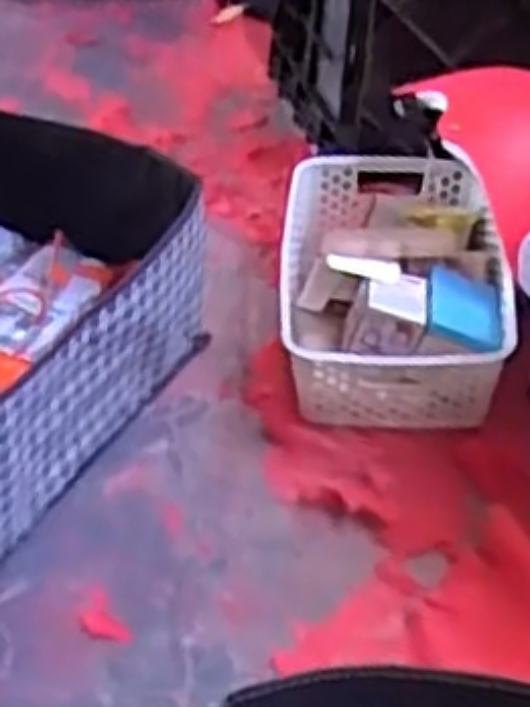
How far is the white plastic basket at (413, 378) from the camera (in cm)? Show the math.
Edge pixels: (398, 156), (398, 428)
Real span ≈ 25.2 cm
Span in the image = 428 - 156 = 272 px
Focal length ≈ 1280 px
Depth = focal length × real span / span in the image = 1280 × 25.2 / 272 = 118.6 cm
